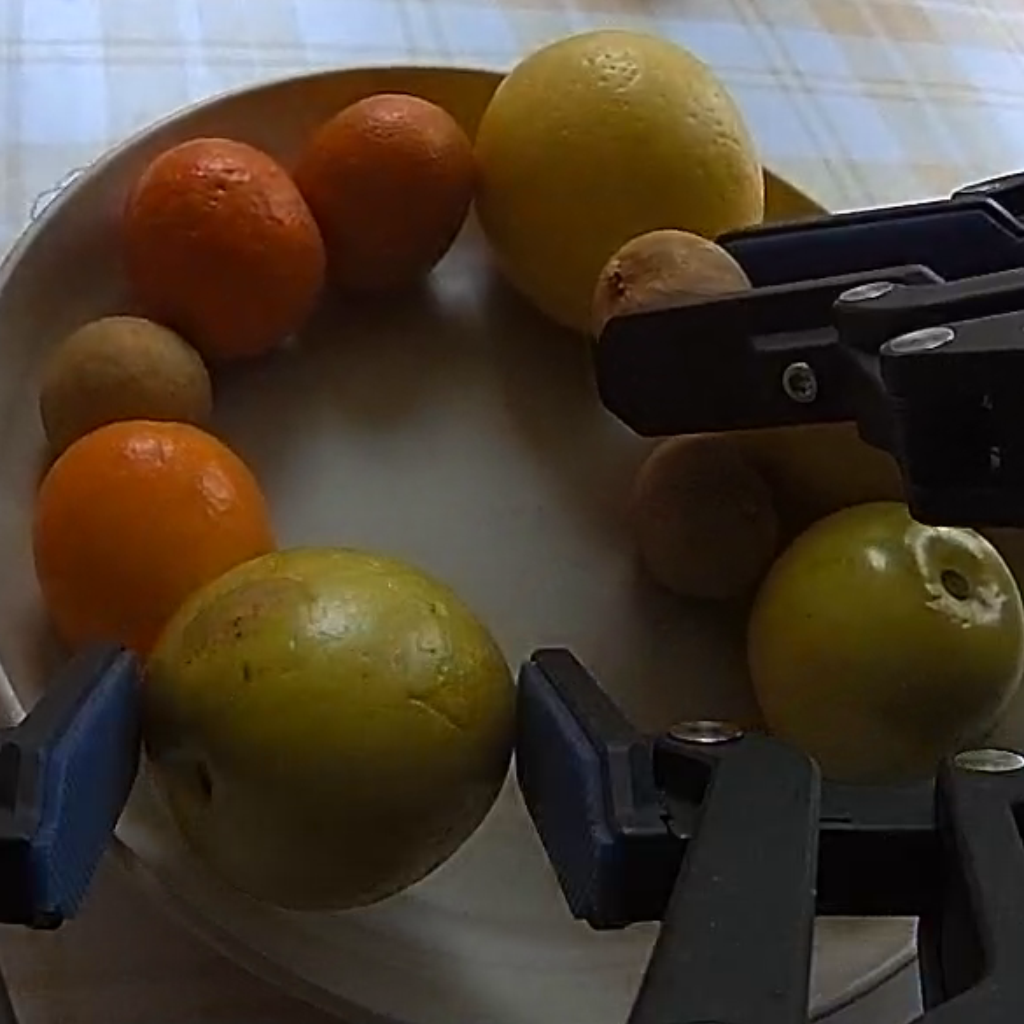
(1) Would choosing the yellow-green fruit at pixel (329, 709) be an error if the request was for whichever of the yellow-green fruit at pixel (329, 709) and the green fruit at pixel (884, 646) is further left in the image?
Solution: no
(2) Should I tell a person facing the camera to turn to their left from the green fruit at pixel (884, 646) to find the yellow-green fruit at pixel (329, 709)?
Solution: no
